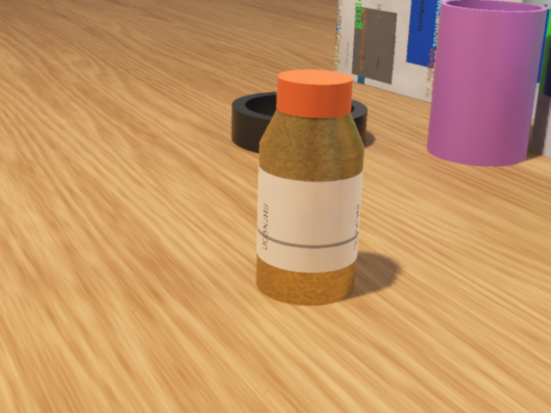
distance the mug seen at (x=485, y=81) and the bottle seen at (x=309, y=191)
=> 9.3 inches
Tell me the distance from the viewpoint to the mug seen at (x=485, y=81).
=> 20.2 inches
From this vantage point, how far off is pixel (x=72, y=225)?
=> 16.2 inches
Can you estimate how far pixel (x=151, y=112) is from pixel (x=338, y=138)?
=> 13.6 inches
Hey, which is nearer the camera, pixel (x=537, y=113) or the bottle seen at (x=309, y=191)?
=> The bottle seen at (x=309, y=191)
